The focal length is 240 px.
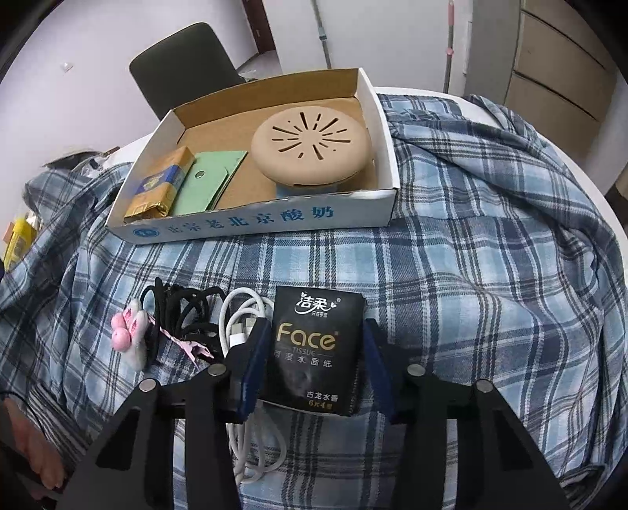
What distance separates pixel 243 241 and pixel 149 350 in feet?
0.362

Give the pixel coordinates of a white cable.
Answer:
[237, 339]

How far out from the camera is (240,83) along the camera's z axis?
32.73 inches

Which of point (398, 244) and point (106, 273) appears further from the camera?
point (106, 273)

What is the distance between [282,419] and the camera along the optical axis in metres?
0.113

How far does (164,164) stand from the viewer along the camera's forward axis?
19.5 cm

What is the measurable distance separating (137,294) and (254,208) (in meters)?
0.138

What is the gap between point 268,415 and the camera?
0.115 metres

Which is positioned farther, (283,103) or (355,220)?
(283,103)

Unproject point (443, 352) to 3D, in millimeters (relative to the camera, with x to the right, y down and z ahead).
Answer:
(72, 49, 112)

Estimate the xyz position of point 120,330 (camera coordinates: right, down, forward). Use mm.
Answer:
(-132, 47, 121)

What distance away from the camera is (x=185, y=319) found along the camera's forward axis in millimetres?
131

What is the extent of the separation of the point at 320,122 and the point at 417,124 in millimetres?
113

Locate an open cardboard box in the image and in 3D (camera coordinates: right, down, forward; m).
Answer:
[251,224], at (-0.040, -0.025, 0.154)

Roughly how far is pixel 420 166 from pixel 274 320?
0.535 ft

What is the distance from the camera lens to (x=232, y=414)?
6.2 cm

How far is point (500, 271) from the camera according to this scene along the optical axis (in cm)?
12.9

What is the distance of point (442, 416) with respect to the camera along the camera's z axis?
5.2 centimetres

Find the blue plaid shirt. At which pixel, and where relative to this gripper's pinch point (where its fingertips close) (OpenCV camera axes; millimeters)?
[471, 275], offset (102, -28, 4)

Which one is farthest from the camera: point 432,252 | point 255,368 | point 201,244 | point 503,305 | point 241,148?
point 241,148

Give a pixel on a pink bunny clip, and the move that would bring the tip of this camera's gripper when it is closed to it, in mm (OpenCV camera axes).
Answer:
(128, 334), offset (-126, 12, -7)

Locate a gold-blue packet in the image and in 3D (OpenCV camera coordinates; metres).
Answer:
(161, 188), at (-0.131, -0.063, 0.172)
